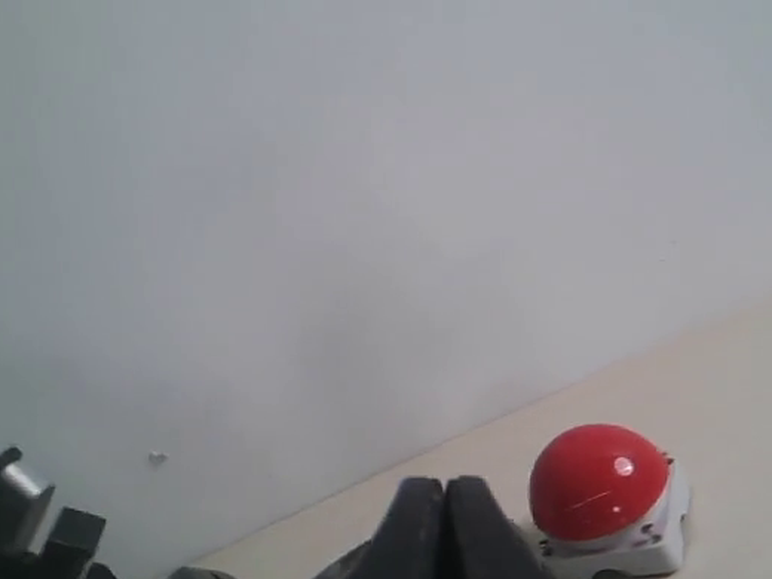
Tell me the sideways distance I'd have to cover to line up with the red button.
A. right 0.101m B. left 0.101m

A

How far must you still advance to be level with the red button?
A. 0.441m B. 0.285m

B

